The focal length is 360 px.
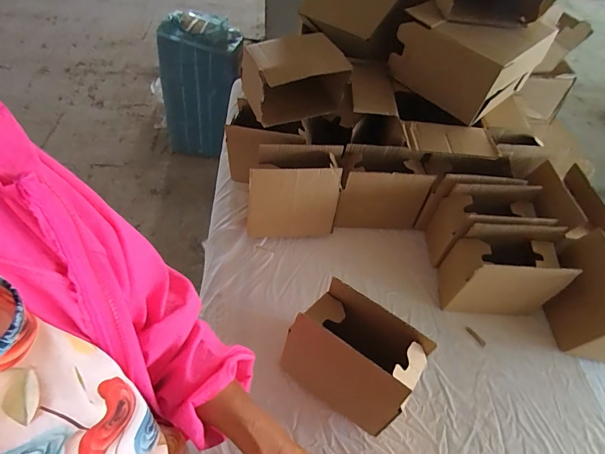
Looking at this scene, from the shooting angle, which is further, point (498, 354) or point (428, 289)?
point (428, 289)

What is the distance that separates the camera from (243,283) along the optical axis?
705 mm

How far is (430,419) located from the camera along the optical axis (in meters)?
0.576

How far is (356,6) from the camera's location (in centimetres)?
117.3

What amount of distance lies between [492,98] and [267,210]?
49.8 centimetres

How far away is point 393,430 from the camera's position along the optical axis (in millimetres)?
567

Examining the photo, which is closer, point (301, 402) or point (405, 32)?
point (301, 402)

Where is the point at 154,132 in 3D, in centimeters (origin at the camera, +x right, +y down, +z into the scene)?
(-82.6, -52.9, 202.7)

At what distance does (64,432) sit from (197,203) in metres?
1.748

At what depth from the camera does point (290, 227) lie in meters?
0.755

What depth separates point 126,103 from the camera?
7.129 feet

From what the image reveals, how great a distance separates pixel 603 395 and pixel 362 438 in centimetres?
43.9

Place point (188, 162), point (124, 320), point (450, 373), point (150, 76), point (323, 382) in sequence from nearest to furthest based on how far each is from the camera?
point (124, 320), point (323, 382), point (450, 373), point (188, 162), point (150, 76)

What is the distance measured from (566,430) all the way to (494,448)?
13.8 cm

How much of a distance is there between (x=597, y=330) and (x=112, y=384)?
2.403 feet

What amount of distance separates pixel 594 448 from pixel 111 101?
254.1cm

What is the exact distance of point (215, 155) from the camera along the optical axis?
1923 millimetres

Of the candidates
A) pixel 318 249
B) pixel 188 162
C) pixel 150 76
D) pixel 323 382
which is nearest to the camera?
pixel 323 382

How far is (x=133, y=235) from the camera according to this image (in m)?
0.304

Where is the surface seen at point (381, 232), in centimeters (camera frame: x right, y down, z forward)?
(17.9, 1.2, 81.6)

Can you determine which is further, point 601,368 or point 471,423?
point 601,368

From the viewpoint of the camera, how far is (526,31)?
72.6 cm

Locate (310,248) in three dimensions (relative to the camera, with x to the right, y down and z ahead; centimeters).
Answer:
(1.8, 4.5, 76.8)
